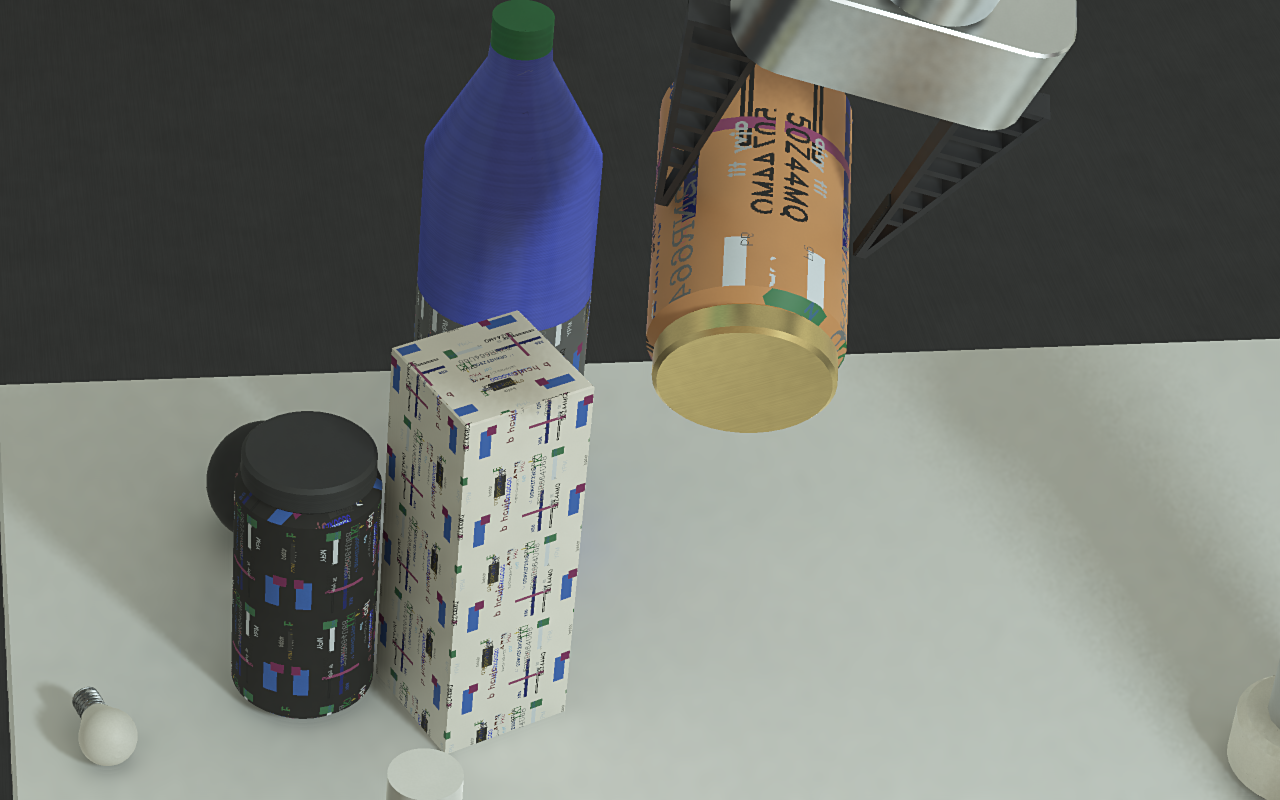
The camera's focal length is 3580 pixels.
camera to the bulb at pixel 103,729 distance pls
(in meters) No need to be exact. The depth is 1.7 meters.
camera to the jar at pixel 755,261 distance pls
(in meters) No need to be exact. The depth is 1.5 meters.
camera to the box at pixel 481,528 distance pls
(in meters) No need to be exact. The depth is 1.7 meters.
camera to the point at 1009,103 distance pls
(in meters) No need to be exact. The depth is 1.4 meters.
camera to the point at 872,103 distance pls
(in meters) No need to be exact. The depth is 3.7 meters.
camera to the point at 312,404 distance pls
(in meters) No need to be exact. The depth is 2.0 meters.
